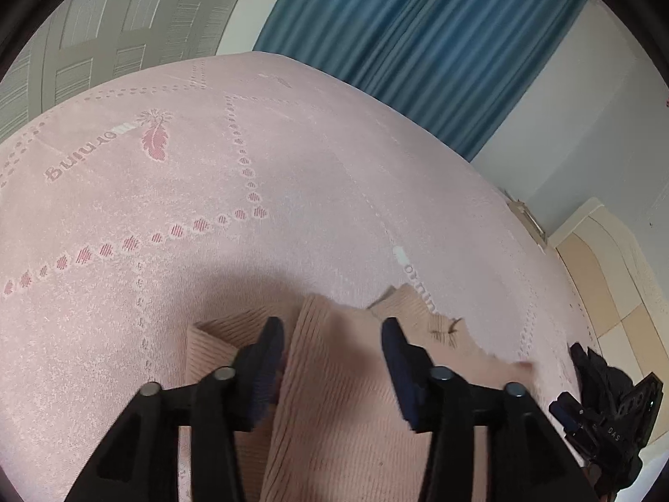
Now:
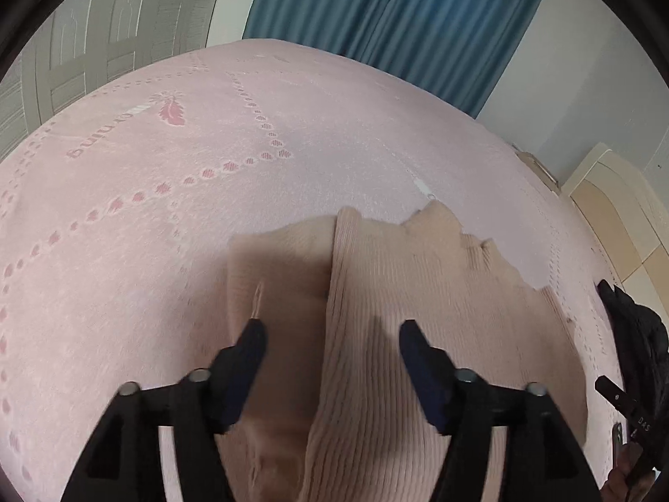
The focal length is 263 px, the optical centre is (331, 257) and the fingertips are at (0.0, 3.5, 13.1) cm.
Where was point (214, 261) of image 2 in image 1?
[174, 340]
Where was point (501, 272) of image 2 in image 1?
[467, 354]
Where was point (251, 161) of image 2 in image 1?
[223, 220]
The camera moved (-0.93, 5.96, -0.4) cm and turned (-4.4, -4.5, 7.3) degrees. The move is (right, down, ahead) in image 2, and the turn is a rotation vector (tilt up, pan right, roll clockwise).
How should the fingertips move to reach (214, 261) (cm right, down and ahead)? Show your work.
Same point in image 1: (174, 340)
Lens distortion: too large to triangulate
Estimated depth ≈ 18.1 cm
Right of the camera ≈ -8.7 cm
Down from the camera ≈ 0.3 cm
From the fingertips = (right, down, depth) - fingertips = (-8.7, 0.3, 18.1) - (0.0, 3.5, 13.1) = (-8.7, -3.2, 5.0) cm
Would closing now pinch that exact spot? no
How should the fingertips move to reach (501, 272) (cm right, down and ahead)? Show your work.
Same point in image 1: (467, 354)
Lens distortion: too large to triangulate
Estimated depth ≈ 27.9 cm
Right of the camera ≈ 21.3 cm
Down from the camera ≈ 1.9 cm
From the fingertips = (right, down, depth) - fingertips = (21.3, 1.9, 27.9) - (0.0, 3.5, 13.1) = (21.3, -1.6, 14.8) cm
Would closing now pinch that exact spot? no
